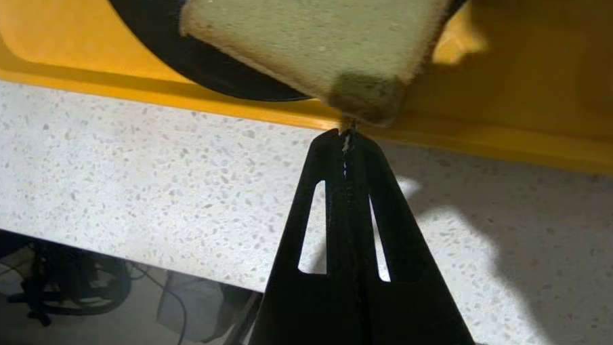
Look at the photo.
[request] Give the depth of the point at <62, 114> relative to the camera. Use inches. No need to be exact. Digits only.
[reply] 11
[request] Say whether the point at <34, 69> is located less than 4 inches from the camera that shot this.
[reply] no
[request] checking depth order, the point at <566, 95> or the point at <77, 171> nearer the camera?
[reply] point at <566, 95>
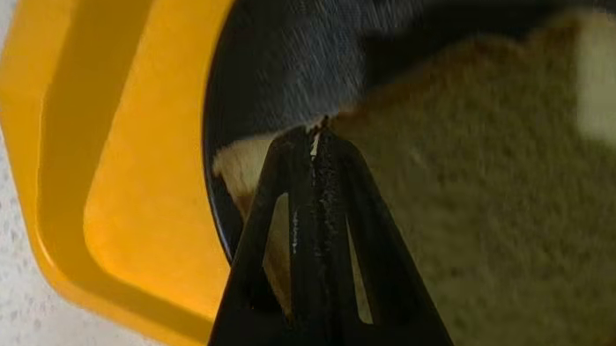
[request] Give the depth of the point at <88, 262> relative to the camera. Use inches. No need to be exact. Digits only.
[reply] 9
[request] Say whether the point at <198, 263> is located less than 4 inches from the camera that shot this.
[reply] no
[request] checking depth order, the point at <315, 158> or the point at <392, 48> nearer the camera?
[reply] point at <315, 158>
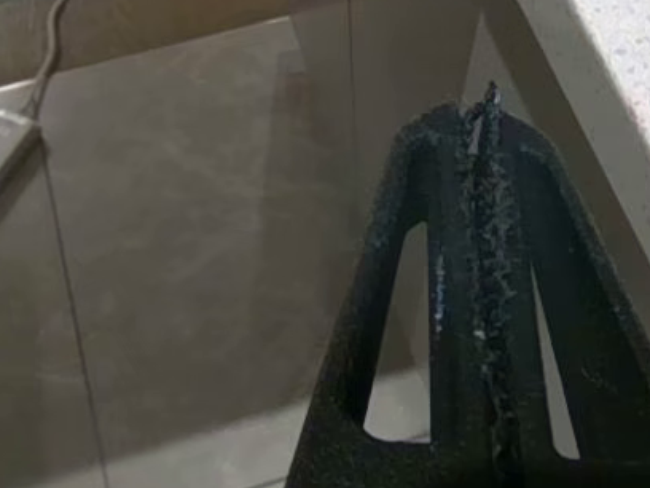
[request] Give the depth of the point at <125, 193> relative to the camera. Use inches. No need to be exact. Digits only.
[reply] 49
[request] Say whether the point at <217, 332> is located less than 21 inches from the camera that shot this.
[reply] no
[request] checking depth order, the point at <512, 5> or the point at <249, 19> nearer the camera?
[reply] point at <512, 5>
